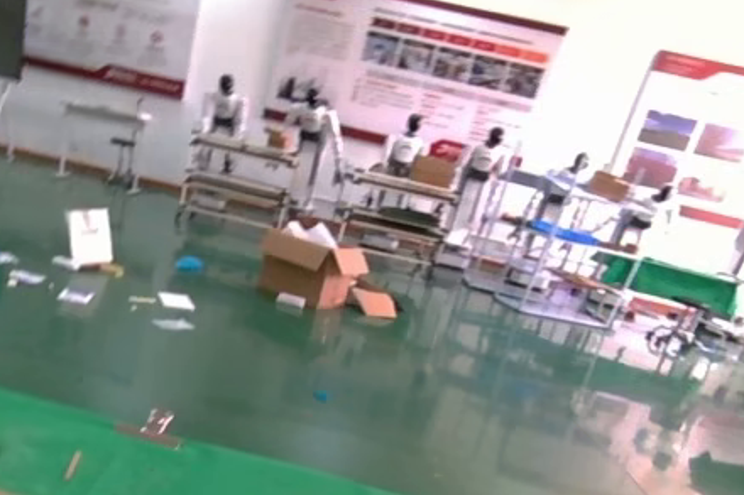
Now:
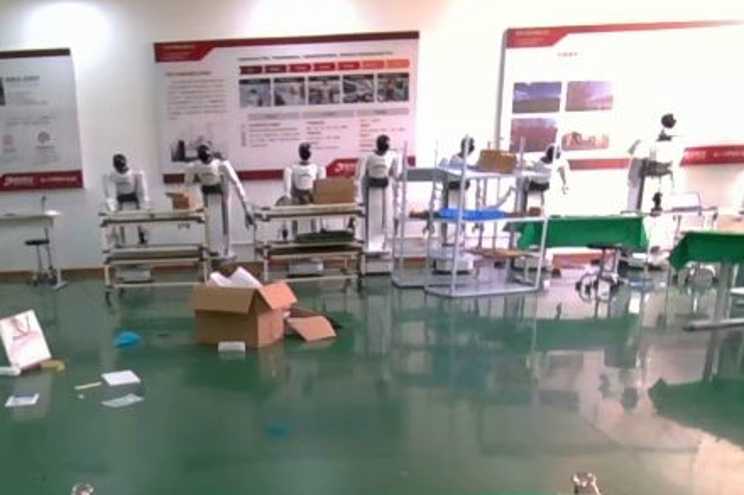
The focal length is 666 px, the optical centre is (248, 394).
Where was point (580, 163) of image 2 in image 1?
[692, 211]
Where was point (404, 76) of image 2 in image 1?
[538, 72]
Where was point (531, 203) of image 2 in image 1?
[628, 238]
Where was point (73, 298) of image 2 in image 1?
[144, 208]
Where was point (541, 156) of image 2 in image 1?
[654, 193]
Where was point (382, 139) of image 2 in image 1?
[497, 132]
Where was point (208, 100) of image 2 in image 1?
[331, 43]
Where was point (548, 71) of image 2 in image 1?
[687, 106]
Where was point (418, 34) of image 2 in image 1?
[565, 31]
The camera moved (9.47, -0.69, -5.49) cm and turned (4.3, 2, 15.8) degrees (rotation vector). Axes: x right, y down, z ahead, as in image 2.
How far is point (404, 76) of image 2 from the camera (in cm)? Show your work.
In image 1: (538, 72)
Lens distortion: small
Corrected for the turn = (538, 72) rotated by (-4.3, -2, -15.8) degrees = (415, 75)
Parallax in x = 415 − 404 = 11 px
Pixels from centre = 415 − 248 = 167 px
Depth = (focal length × move right − pixels from centre × move ahead) / parallax = (666 × 9.47 − 167 × (-5.49)) / 11 = (6307.02 − (-916.83)) / 11 = 7223.85 / 11 = 656.7 cm
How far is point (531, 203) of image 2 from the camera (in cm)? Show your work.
In image 1: (628, 238)
Lens distortion: small
Corrected for the turn = (628, 238) rotated by (-4.3, -2, -15.8) degrees = (543, 201)
Parallax in x = 543 − 531 = 12 px
Pixels from centre = 543 − 248 = 295 px
Depth = (focal length × move right − pixels from centre × move ahead) / parallax = (666 × 9.47 − 295 × (-5.49)) / 12 = (6307.02 − (-1619.55)) / 12 = 7926.57 / 12 = 660.5 cm
